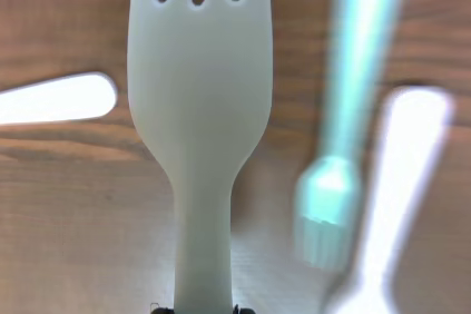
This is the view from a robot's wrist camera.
- Is the white utensil handle at column 420, row 106 more than 1 cm in width? Return a boolean.
= True
- Sanity check: how long is the white utensil handle at column 420, row 106 really (cm)? Leave out the unit.
= 10.9
